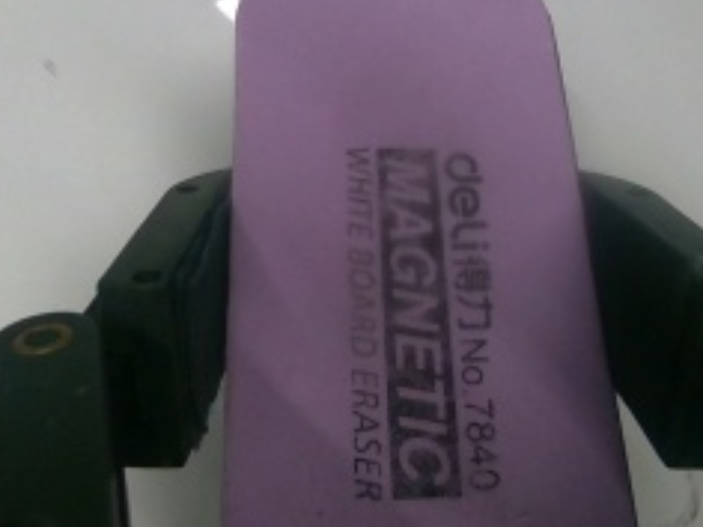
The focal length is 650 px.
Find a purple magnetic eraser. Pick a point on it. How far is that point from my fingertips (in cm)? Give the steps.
Where the fingertips would meet: at (404, 252), depth: about 11.2 cm
Purple magnetic eraser: at (427, 442), depth: about 8.0 cm
Ahead = object depth - fingertip depth = 8.0 - 11.2 = -3.2 cm
Right of the fingertips: about 0.0 cm
Down from the fingertips: about 2.1 cm
Straight-line distance = sqrt(ahead^2 + right^2 + down^2) = sqrt((-3.2)^2 + 0.0^2 + 2.1^2) = 3.8 cm
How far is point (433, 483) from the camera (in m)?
0.079
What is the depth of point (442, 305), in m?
0.085
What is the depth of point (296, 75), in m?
0.095
